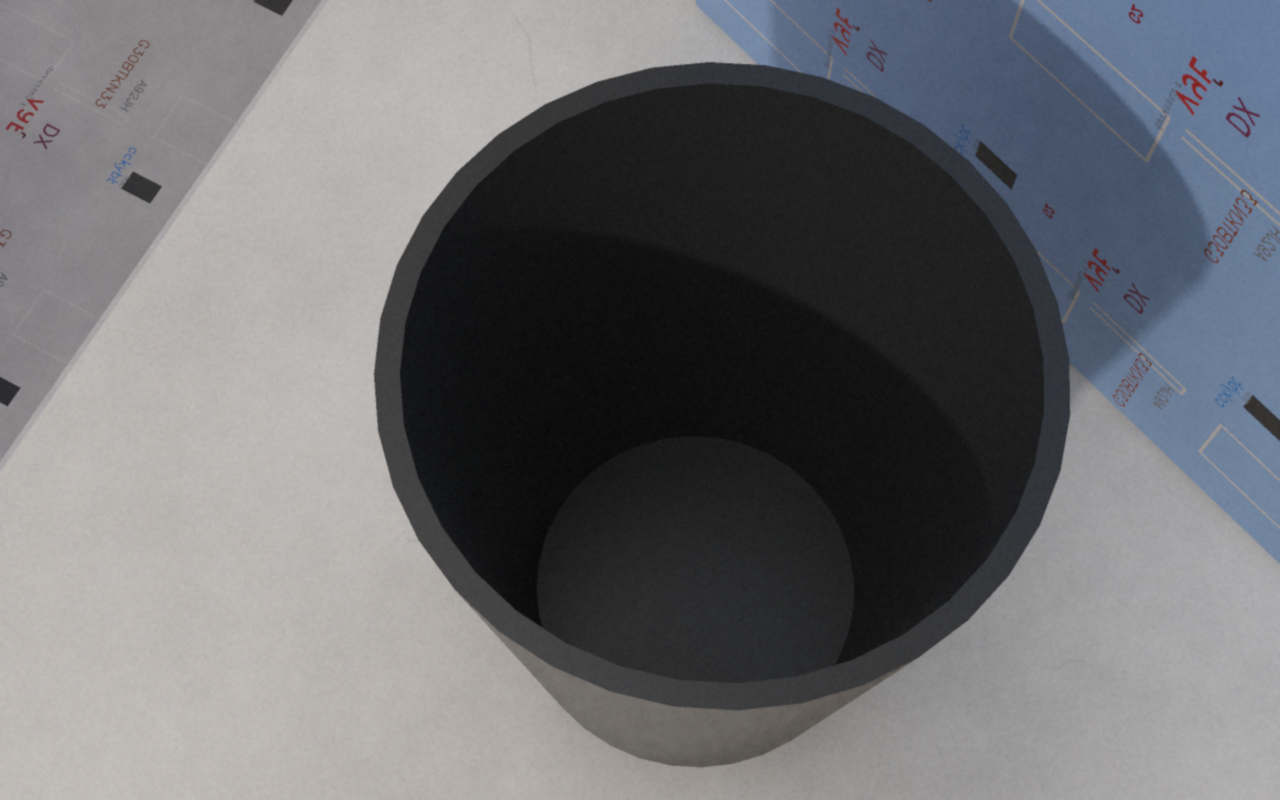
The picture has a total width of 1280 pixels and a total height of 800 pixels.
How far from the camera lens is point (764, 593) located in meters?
0.321

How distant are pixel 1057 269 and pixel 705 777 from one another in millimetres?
97

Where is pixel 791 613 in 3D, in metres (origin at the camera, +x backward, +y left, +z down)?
(-0.319, -0.024, 0.034)

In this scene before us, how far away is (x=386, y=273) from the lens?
34.4 cm

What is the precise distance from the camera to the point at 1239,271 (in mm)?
278

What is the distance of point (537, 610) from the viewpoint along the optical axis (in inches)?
12.51

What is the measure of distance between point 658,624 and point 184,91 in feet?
3.798

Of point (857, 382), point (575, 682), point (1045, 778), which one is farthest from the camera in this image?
point (1045, 778)

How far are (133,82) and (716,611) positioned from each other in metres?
1.173

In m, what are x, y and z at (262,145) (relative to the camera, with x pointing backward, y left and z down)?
(-0.353, 0.066, -0.044)

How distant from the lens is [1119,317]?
0.314 m

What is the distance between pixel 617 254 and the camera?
277 millimetres

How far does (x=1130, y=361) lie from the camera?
12.63 inches

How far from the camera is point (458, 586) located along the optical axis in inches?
8.83

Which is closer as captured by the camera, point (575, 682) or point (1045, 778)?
point (575, 682)

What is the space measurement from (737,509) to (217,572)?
0.276 ft

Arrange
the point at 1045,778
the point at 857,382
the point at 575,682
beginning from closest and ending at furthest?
the point at 575,682, the point at 857,382, the point at 1045,778

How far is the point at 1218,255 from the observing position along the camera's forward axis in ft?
0.916

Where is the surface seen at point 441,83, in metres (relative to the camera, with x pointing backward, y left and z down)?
(-0.358, 0.035, -0.056)

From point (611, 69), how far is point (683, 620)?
102mm

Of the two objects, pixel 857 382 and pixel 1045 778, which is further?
pixel 1045 778

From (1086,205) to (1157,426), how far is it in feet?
0.156

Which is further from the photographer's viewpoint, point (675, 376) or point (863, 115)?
point (675, 376)
